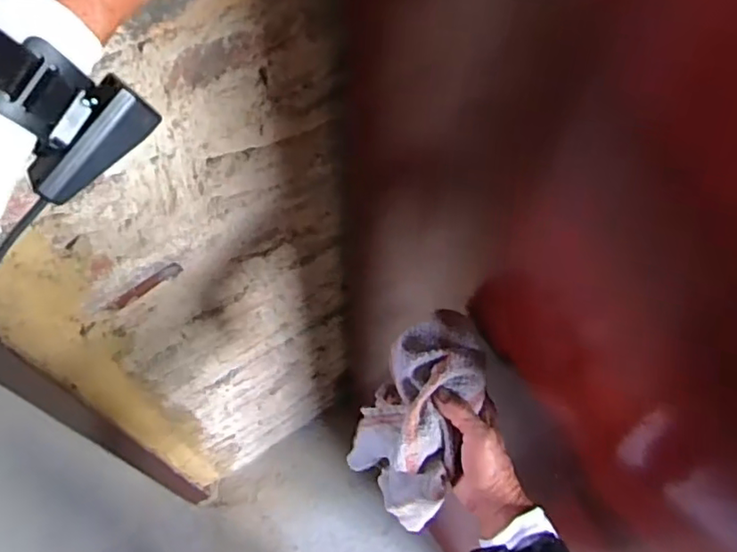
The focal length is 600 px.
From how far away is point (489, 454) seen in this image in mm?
524

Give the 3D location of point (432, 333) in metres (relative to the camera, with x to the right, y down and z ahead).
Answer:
(0.060, 0.053, 0.558)

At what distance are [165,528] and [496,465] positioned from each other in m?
1.19

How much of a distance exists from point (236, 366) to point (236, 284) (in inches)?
9.35

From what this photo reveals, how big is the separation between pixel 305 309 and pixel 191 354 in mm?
194

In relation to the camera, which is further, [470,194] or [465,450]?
[470,194]

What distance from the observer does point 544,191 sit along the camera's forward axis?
0.84m

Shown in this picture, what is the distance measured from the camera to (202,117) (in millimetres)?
538

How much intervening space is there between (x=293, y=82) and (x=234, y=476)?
1129mm

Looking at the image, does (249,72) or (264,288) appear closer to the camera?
(249,72)

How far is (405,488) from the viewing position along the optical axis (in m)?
0.62

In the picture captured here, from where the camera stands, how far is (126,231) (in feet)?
1.94

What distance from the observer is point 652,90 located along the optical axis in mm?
664

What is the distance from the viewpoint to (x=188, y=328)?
810 mm

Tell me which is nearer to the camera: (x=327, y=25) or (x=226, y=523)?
(x=327, y=25)

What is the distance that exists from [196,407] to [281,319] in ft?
0.77

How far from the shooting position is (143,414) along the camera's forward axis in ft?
3.16

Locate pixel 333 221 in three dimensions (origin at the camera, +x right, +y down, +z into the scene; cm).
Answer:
(-4.7, -7.4, 80.8)

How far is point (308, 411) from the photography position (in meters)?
1.41

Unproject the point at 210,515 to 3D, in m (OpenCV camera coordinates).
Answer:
(-0.379, 0.575, 1.438)

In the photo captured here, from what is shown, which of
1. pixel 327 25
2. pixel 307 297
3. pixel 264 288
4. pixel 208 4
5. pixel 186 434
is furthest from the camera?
pixel 186 434

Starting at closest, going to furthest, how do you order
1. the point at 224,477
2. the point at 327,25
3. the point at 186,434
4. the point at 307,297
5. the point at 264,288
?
1. the point at 327,25
2. the point at 264,288
3. the point at 307,297
4. the point at 186,434
5. the point at 224,477

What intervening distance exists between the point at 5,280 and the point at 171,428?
55.5 centimetres
